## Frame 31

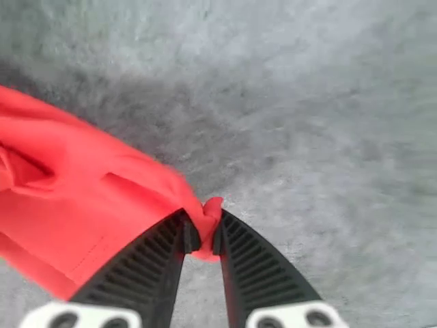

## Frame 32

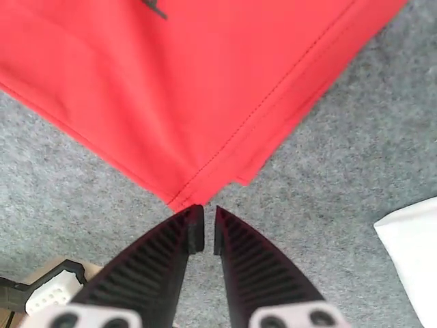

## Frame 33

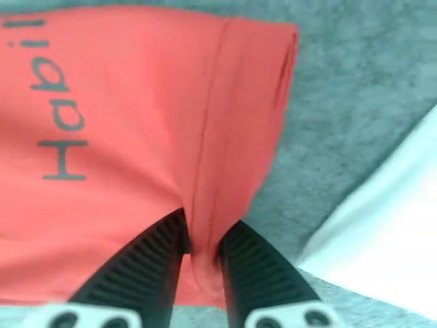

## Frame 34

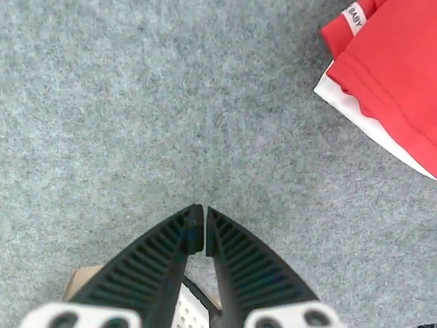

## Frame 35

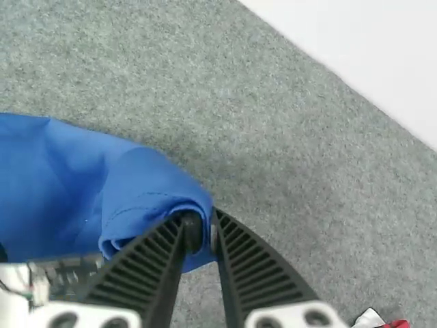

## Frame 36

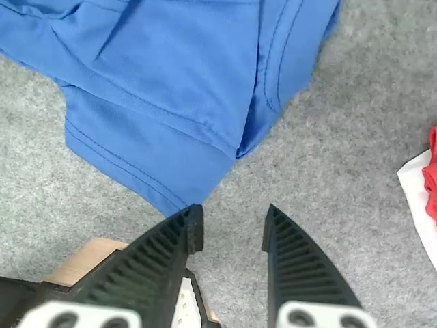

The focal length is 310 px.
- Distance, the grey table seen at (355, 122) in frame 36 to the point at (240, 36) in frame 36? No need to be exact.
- My estimate is 11 cm.
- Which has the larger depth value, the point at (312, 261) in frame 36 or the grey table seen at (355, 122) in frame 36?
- The grey table seen at (355, 122) in frame 36, by depth.
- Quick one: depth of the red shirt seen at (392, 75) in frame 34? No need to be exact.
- Somewhere near 19 cm.
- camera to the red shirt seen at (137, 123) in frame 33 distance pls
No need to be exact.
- Looks like 12 cm.
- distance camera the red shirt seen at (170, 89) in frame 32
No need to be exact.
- Roughly 17 cm.
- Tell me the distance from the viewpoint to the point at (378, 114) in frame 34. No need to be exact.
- Maybe 20 cm.
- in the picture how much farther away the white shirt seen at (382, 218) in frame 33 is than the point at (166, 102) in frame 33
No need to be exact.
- About 3 cm further away.
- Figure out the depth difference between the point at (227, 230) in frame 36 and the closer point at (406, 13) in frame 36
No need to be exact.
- Around 5 cm, I think.
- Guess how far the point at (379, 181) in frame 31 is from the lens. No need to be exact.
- Looks like 22 cm.
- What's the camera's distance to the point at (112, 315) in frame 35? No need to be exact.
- About 7 cm from the camera.
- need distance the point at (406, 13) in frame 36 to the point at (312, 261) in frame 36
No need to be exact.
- approx 18 cm
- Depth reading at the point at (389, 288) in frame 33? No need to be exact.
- Approximately 17 cm.
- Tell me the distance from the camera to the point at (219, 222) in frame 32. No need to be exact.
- The camera is 12 cm from the point at (219, 222) in frame 32.
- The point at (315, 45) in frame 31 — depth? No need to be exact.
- Looks like 18 cm.
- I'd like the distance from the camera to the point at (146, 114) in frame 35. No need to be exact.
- 32 cm from the camera.
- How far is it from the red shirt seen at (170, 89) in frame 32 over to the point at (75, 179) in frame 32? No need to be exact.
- Roughly 10 cm in a straight line.
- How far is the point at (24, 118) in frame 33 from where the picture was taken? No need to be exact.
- The depth is 12 cm.
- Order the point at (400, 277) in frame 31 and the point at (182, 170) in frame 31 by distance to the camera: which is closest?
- Closer: the point at (182, 170) in frame 31
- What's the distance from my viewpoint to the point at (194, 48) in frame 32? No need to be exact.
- It's about 16 cm away.
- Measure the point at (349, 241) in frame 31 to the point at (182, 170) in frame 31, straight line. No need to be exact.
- Best guess: 14 cm.
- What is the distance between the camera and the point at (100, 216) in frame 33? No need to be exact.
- Its depth is about 14 cm.
